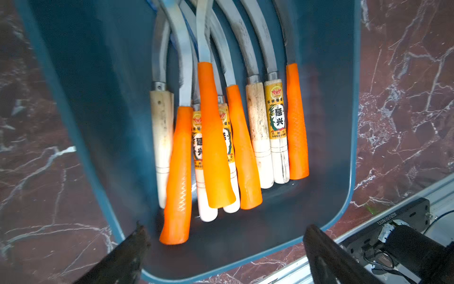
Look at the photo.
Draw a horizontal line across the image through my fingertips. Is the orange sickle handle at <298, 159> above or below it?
The orange sickle handle at <298, 159> appears above the fingertips in the image.
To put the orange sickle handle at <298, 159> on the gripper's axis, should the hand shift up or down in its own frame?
In the end effector's frame, the vertical direction toward the orange sickle handle at <298, 159> is down.
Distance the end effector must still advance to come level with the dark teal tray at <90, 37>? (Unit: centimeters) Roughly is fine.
Approximately 11cm.
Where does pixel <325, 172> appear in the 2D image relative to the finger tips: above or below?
Pixel <325, 172> appears above the finger tips in the 2D image.
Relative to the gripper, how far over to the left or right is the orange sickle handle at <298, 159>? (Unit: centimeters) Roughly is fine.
Roughly 10cm to the right for the orange sickle handle at <298, 159>.
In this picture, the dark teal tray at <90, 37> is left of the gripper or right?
The dark teal tray at <90, 37>? left.
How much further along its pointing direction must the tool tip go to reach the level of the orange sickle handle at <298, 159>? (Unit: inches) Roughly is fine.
Something like 5in.
